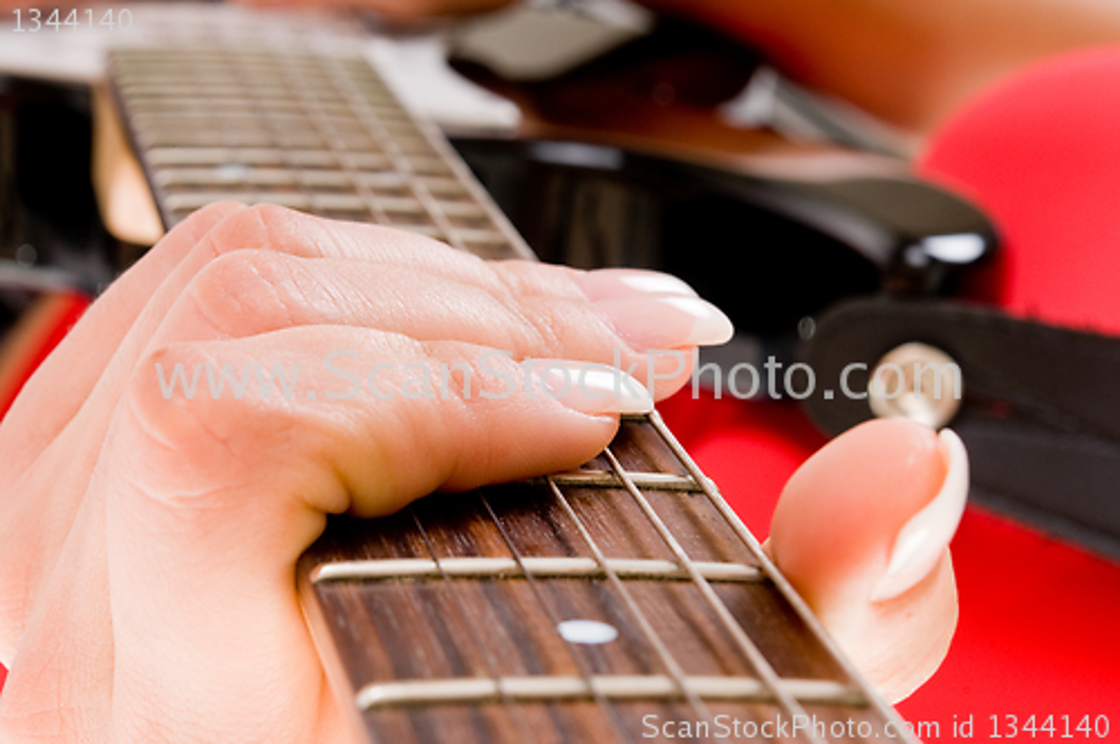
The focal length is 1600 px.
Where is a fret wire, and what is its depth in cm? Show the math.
Position in the image: (590, 689)
Endpoints: (361, 689), (850, 689)
Size in pixels = 850 - 361 = 489 px
Real size ≈ 4.5 cm
Depth = focal length · real size / size in pixels = 1600 · 4.5 / 489 = 14.7 cm
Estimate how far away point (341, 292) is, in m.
0.176
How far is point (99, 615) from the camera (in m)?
0.179
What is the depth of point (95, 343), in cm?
20.6
